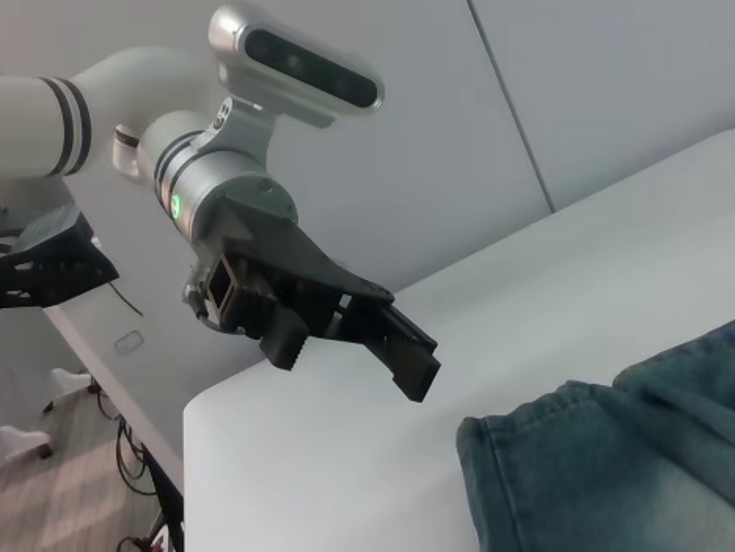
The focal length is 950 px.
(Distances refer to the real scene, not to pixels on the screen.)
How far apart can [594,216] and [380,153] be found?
0.674ft

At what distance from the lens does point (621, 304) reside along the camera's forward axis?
67.5cm

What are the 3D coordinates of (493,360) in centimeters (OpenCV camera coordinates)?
(9.1, 6.1, 68.5)

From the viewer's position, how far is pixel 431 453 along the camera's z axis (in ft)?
1.986

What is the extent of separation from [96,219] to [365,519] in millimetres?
419

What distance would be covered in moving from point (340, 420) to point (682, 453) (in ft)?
0.963

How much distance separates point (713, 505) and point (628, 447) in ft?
0.231

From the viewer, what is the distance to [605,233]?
808 mm

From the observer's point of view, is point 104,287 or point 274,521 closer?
point 274,521

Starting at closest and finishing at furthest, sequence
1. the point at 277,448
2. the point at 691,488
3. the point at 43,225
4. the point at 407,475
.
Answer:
the point at 691,488, the point at 407,475, the point at 277,448, the point at 43,225

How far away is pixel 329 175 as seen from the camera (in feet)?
2.886

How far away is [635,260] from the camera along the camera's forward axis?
73.1 cm

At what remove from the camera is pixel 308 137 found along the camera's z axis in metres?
0.865

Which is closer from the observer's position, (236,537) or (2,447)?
(236,537)

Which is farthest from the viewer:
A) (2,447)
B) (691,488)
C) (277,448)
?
(2,447)

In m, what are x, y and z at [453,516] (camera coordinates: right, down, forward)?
(0.048, 0.134, 0.532)

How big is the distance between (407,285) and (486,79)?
8.27 inches

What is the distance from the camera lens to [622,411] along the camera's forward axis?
52.9cm

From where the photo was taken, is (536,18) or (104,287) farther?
(104,287)

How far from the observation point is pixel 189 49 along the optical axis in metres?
0.821

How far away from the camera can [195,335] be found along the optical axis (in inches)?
35.48

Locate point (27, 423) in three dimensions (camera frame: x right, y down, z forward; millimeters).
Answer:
(-1153, 501, 3342)

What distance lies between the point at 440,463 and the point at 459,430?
0.023 m
